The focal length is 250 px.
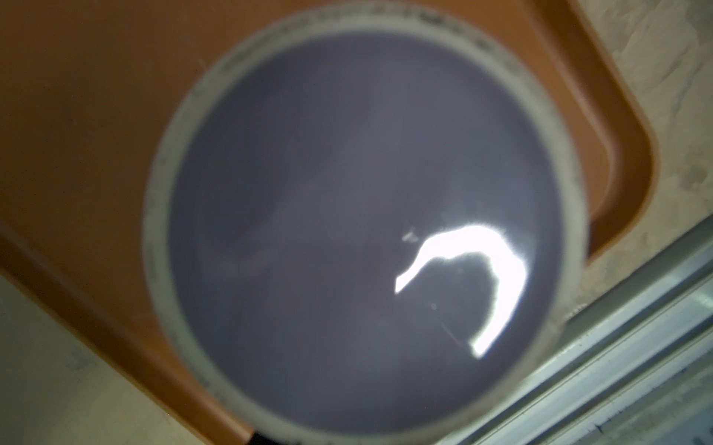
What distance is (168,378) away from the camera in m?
0.147

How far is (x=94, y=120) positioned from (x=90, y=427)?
0.593 ft

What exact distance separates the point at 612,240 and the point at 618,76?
0.228 ft

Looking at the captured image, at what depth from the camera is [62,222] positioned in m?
0.131

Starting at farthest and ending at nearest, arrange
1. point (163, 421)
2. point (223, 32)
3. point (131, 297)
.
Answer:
point (163, 421), point (131, 297), point (223, 32)

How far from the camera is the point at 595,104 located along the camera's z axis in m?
0.117

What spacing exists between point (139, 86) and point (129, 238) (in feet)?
0.237

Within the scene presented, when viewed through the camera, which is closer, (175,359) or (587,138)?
(587,138)

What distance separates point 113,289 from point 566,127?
24.8cm

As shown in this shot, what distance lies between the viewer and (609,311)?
147 mm

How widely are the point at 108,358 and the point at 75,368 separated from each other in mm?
45

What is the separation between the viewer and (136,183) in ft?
0.415

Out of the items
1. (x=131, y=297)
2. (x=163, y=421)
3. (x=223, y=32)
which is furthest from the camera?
(x=163, y=421)

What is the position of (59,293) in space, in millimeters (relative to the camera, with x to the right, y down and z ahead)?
(-152, 40, 135)

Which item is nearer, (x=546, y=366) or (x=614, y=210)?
(x=614, y=210)

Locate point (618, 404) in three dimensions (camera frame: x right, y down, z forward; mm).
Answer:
(174, 111, 157)

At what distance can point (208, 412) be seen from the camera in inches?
5.95

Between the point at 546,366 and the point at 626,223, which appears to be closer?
the point at 626,223

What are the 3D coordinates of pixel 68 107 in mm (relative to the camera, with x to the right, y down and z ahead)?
(-132, -48, 120)

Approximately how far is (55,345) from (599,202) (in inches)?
12.41

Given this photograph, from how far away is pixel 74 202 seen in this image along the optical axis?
0.129 m

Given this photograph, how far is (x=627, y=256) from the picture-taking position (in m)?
0.138

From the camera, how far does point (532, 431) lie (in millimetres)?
163
